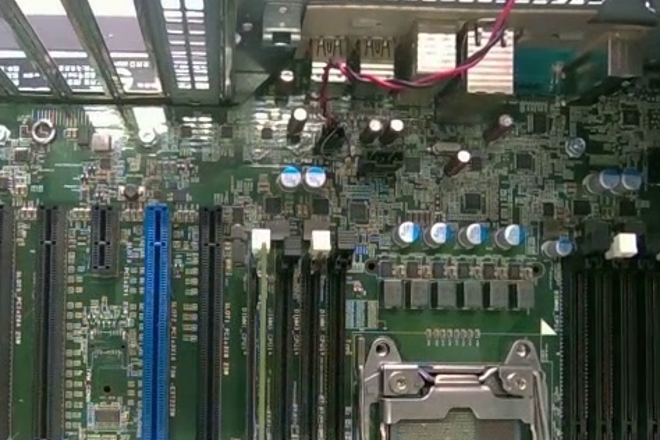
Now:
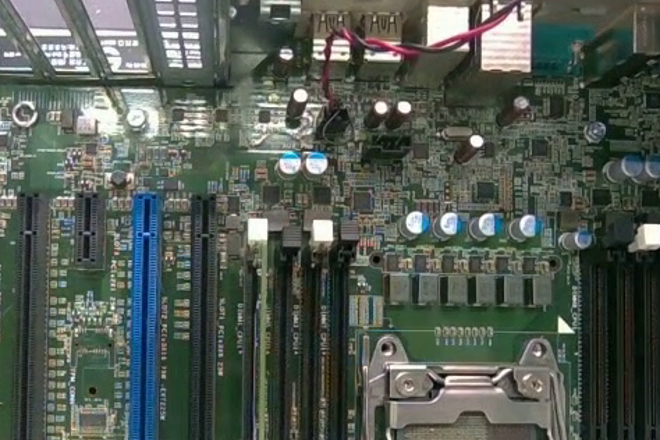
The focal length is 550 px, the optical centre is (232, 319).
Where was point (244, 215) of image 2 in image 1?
[248, 225]
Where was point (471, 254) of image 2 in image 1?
[459, 261]
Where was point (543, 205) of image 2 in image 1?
[527, 215]
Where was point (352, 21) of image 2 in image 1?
[348, 45]
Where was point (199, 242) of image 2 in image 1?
[207, 251]
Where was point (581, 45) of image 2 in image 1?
[562, 65]
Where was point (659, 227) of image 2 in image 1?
[633, 236]
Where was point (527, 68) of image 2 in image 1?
[509, 90]
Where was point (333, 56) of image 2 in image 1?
[331, 78]
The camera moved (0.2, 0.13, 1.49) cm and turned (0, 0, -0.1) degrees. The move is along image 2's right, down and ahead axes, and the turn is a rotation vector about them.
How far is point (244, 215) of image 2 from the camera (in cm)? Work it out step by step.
Match in image 1: (248, 225)
Lens distortion: small
Without the rotation = (248, 225) rotated by (0, 0, 0.1) degrees = (248, 225)
Disparity in y = 225 - 215 = 10 px
Pixels from centre = 225 - 319 = -94 px
Depth = (focal length * move down - pixels from centre * move ahead) / disparity = (550 * 0.13 - (-94) * 1.49) / 10 = (71.5 - (-140.06)) / 10 = 211.56 / 10 = 21.2 cm
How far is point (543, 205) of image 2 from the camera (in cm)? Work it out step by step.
Match in image 1: (527, 215)
Lens distortion: small
Without the rotation = (527, 215) rotated by (0, 0, 0.1) degrees = (527, 216)
Disparity in x = 527 - 543 = -16 px
Pixels from centre = 527 - 232 = 295 px
Depth = (focal length * move right - pixels from centre * move ahead) / disparity = (550 * 0.2 - 295 * 1.49) / (-16) = (110 - 439.55) / (-16) = -329.55 / (-16) = 20.6 cm
